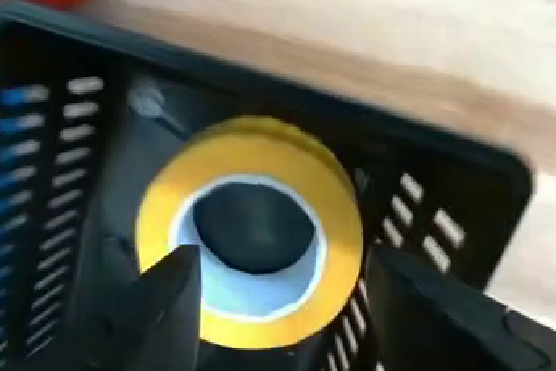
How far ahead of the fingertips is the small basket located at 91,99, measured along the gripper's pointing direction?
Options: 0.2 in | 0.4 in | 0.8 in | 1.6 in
1.6 in
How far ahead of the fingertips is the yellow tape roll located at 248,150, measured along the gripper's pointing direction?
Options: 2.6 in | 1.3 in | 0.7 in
0.7 in
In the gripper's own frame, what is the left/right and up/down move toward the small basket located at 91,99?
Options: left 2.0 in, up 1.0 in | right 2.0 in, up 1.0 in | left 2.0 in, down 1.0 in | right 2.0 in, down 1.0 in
left 2.0 in, up 1.0 in
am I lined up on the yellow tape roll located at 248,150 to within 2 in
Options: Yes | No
Yes
